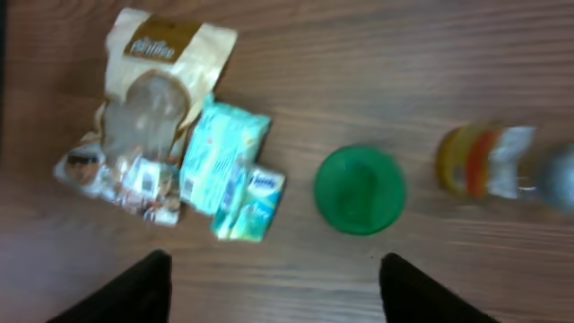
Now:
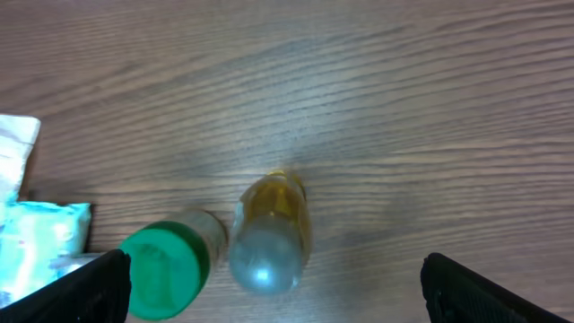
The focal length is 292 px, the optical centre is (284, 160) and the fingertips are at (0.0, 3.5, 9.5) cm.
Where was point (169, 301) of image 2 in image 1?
[368, 219]
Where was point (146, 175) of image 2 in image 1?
[325, 104]
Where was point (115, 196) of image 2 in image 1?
[291, 118]
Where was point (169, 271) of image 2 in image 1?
[373, 192]
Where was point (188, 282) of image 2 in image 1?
[392, 205]
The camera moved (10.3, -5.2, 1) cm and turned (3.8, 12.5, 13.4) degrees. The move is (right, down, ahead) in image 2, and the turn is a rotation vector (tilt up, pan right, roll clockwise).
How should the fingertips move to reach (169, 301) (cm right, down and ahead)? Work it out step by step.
In image 1: (368, 219)
Lens distortion: small
With the camera's turn undone = (368, 219) rotated by (-3.8, -12.5, -13.4) degrees = (316, 223)
Parallax in x = 316 − 169 = 147 px
Pixels from centre = 316 − 284 = 32 px
Depth = (focal length × move right − pixels from centre × move ahead) / parallax = (292 × 10.3 − 32 × 1) / 147 = (3007.6 − 32) / 147 = 2975.6 / 147 = 20.2 cm
Right of the camera ≈ -8.0 cm
Down from the camera ≈ 10.0 cm
Offset = (right, down, depth) − fingertips = (-8.0, 10.0, 20.2) − (0.0, 3.5, 9.5) = (-8.0, 6.5, 10.7) cm
Would closing now pinch that exact spot? no
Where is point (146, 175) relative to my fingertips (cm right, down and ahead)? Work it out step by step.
In image 1: (325, 104)
Lens distortion: small
With the camera's turn undone = (325, 104) rotated by (-3.8, -12.5, -13.4) degrees = (250, 123)
Parallax in x = 250 − 146 = 104 px
Pixels from centre = 250 − 284 = -34 px
Depth = (focal length × move right − pixels from centre × move ahead) / parallax = (292 × 10.3 − (-34) × 1) / 104 = (3007.6 − (-34)) / 104 = 3041.6 / 104 = 29.2 cm
Right of the camera = (x − centre x) × depth / focal length = (146 − 284) × 29.2 / 292 = -13.8 cm
Down from the camera = (y − centre y) × depth / focal length = (175 − 160) × 29.2 / 292 = 1.5 cm
Offset = (right, down, depth) − fingertips = (-13.8, 1.5, 29.2) − (0.0, 3.5, 9.5) = (-13.8, -2.0, 19.7) cm
Would closing now pinch that exact spot? no
